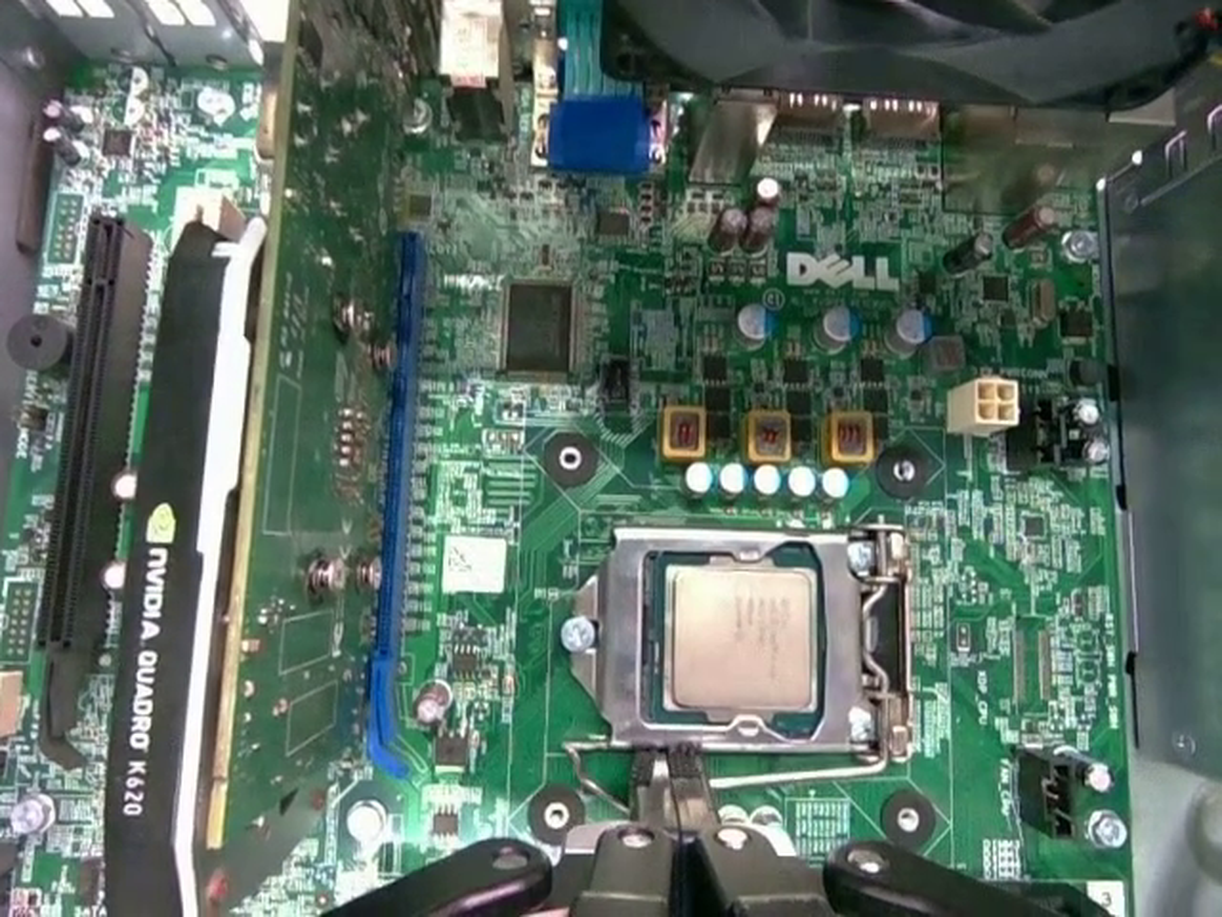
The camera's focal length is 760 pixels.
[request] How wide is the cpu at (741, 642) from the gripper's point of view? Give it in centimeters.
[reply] 3.1 cm or so.
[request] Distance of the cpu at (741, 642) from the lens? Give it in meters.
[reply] Somewhere near 0.158 m.
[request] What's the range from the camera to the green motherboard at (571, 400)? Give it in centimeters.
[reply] It's about 16.8 cm away.
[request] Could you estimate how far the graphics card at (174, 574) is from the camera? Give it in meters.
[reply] About 0.091 m.
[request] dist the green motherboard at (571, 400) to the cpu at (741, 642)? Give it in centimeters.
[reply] Around 6.4 cm, point to point.
